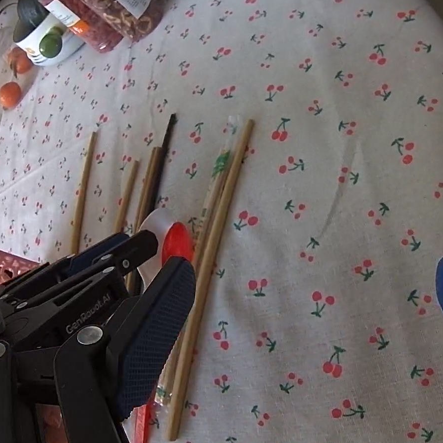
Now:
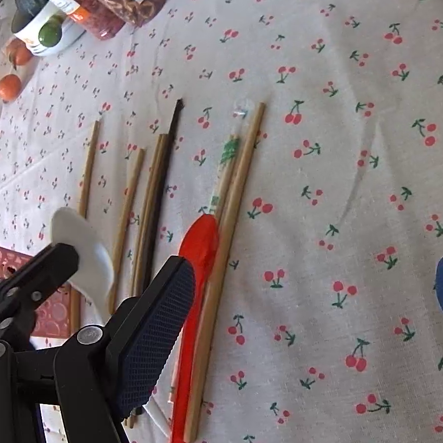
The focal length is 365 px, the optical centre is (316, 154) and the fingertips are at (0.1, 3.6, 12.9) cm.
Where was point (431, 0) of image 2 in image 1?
[415, 22]
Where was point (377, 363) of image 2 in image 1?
[352, 370]
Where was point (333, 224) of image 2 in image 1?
[314, 237]
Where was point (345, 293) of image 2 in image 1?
[323, 303]
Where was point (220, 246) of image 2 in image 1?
[206, 256]
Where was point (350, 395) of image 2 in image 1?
[327, 400]
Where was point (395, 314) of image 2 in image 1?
[370, 324]
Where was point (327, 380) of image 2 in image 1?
[305, 385]
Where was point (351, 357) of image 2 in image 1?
[328, 363]
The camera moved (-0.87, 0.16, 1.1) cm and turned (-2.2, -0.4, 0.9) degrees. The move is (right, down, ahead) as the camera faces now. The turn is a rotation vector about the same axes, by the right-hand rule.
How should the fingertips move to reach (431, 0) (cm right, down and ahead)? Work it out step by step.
In image 1: (415, 22)
Lens distortion: too large to triangulate
Depth by eye ≈ 23.6 cm
Right of the camera ≈ 8.2 cm
Down from the camera ≈ -11.0 cm
Offset = (right, down, depth) - fingertips = (8.2, -11.0, 23.6) - (0.1, 3.6, 12.9) = (8.1, -14.6, 10.7) cm
Between the fingers? no
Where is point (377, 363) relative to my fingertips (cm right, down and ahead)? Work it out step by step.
In image 1: (352, 370)
Lens distortion: too large to triangulate
Depth by eye ≈ 16.4 cm
Right of the camera ≈ 3.1 cm
Down from the camera ≈ 10.8 cm
Offset = (right, down, depth) - fingertips = (3.1, 10.8, 16.4) - (0.1, 3.6, 12.9) = (3.0, 7.2, 3.5) cm
Between the fingers? no
